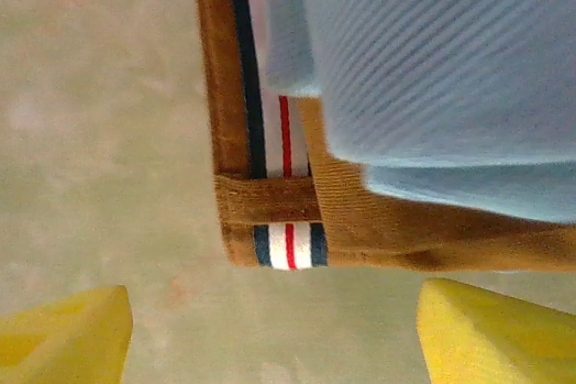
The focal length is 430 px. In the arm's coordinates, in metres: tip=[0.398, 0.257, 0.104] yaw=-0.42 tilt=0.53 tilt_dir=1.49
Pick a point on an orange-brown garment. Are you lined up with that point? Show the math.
Orange-brown garment: at (374, 229)
Going straight down, the gripper lands at: (288, 280)
Offset right in the image ≈ 0.022 m
Offset up in the image ≈ 0.015 m
Image right, in the arm's axes = (cos(yaw), sin(yaw)) = (cos(-0.42), sin(-0.42)) = (0.913, -0.408)
Image up, in the arm's axes = (-sin(yaw), cos(yaw)) = (0.408, 0.913)
Move = offset right · image right + offset up · image up = 0.022 · (0.913, -0.408) + 0.015 · (0.408, 0.913) = (0.026, 0.005) m
Target = tip + move = (0.398, 0.257) + (0.026, 0.005) = (0.424, 0.262) m
Distance to move = √(0.026² + 0.005²) = 0.026 m
Lined up (within 0.02 m)? 0.026 ≥ 0.02, so no
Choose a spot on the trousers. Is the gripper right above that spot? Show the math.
Trousers: at (441, 14)
Going straight down, the gripper lands at: (288, 280)
Offset right in the image ≈ 0.030 m
Offset up in the image ≈ 0.050 m
Image right, in the arm's axes = (cos(yaw), sin(yaw)) = (cos(-0.42), sin(-0.42)) = (0.913, -0.408)
Image up, in the arm's axes = (-sin(yaw), cos(yaw)) = (0.408, 0.913)
Move = offset right · image right + offset up · image up = 0.030 · (0.913, -0.408) + 0.050 · (0.408, 0.913) = (0.048, 0.033) m
Target = tip + move = (0.398, 0.257) + (0.048, 0.033) = (0.446, 0.290) m
Distance to move = √(0.048² + 0.033²) = 0.058 m
Lined up (within 0.02 m)? 0.058 ≥ 0.02, so no
